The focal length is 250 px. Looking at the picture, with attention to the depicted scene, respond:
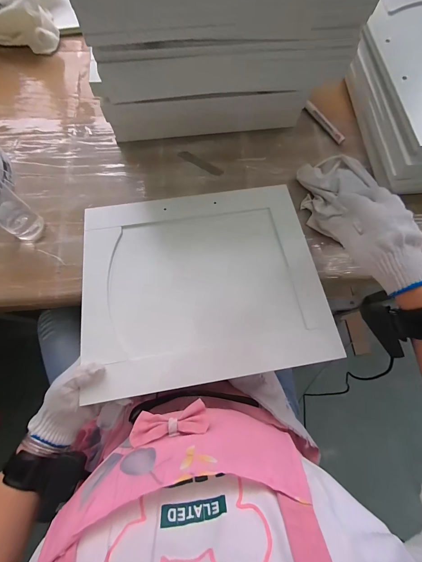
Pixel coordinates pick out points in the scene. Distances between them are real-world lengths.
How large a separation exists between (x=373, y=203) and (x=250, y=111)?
30.3 cm

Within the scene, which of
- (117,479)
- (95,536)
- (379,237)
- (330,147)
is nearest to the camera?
(95,536)

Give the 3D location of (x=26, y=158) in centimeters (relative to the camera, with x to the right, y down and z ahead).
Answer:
(-37.8, -25.2, 51.7)

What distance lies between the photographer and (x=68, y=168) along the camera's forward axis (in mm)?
504

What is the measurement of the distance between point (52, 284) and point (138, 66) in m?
0.392

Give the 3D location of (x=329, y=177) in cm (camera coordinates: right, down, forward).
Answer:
(22.3, -19.5, 47.0)

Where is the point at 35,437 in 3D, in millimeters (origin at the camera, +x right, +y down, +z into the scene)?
(-231, 207, 336)

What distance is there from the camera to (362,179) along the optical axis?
468mm

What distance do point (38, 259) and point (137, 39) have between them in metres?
0.389

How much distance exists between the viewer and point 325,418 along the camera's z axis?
29.53 inches

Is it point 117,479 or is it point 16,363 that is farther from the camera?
point 16,363

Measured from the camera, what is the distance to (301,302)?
0.415m

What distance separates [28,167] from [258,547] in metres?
0.673

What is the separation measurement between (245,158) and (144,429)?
0.516m

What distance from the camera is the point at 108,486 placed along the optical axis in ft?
0.744

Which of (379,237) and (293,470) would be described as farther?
(379,237)

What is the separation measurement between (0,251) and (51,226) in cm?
10.2

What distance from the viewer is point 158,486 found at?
8.33 inches

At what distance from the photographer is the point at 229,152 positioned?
536 mm

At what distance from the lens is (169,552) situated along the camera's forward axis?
0.183 meters

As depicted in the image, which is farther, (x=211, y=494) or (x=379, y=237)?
(x=379, y=237)

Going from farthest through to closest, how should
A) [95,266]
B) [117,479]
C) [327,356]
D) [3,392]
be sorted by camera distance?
[3,392] → [95,266] → [327,356] → [117,479]

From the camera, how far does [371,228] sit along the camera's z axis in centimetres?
31.9
